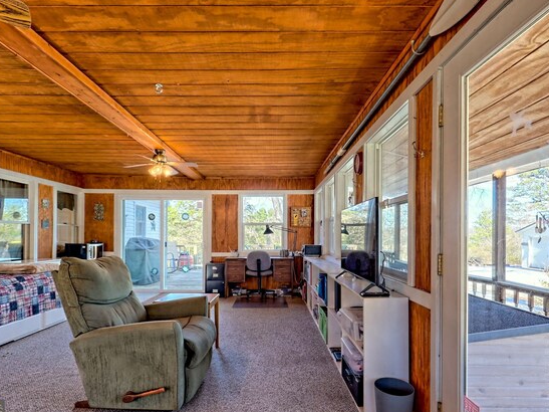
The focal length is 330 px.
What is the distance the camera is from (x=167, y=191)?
6501 millimetres

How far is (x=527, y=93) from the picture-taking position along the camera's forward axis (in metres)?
1.23

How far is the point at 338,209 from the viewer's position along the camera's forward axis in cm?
427

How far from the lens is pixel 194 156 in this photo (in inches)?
184

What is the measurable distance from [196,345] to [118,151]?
322 cm

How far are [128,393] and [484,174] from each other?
2.38 metres

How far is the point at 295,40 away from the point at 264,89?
0.67 meters

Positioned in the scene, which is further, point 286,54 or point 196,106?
point 196,106

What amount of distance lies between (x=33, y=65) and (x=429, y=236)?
253 cm

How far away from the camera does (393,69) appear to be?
7.28 ft

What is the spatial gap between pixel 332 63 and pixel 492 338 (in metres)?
1.74

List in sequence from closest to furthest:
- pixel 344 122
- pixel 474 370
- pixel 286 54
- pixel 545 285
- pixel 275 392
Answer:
pixel 545 285 → pixel 474 370 → pixel 286 54 → pixel 275 392 → pixel 344 122

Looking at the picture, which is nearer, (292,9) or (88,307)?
(292,9)

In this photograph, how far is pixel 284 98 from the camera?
271 cm

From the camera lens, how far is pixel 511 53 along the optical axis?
4.17 feet

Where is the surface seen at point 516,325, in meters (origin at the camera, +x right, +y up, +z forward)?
(0.94, -0.46, 1.32)

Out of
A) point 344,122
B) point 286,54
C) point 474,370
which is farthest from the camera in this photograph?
point 344,122

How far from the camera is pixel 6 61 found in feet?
6.94

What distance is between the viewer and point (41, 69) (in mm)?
2034

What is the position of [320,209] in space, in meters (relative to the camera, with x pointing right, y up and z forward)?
(0.79, -0.06, 5.76)

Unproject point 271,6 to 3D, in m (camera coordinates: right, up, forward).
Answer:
(-0.02, 0.96, 1.60)

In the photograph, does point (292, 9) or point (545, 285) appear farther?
point (292, 9)

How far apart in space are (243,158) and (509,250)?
3.89m
